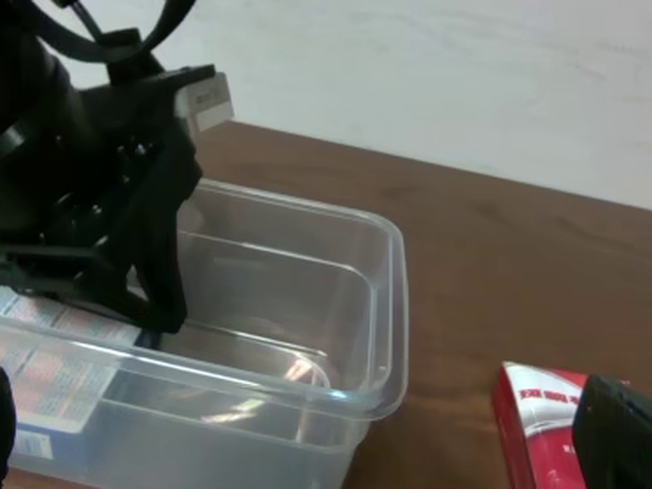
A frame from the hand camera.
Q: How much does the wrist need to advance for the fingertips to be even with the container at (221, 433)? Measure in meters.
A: Looks like 0.093 m.
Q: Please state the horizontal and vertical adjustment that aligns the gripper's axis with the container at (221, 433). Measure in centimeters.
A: The gripper should go 2.8 cm left and 10.0 cm down.
